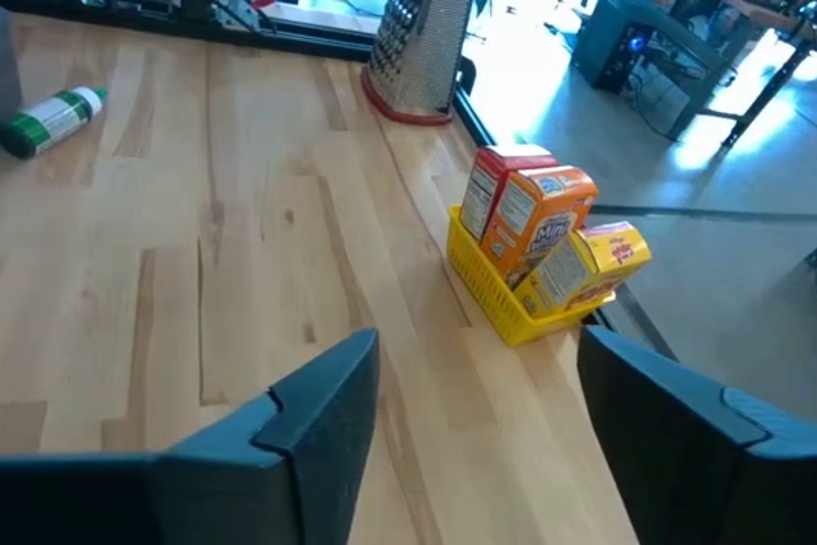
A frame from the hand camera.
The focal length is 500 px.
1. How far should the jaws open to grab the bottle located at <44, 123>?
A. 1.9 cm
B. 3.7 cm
B
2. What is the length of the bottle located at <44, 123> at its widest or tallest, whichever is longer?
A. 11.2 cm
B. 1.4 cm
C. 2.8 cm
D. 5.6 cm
A
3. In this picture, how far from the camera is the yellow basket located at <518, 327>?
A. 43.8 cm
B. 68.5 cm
A
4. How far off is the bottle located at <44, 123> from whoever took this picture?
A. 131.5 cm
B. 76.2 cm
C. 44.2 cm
C
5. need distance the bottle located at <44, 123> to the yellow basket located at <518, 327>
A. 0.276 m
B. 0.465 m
B
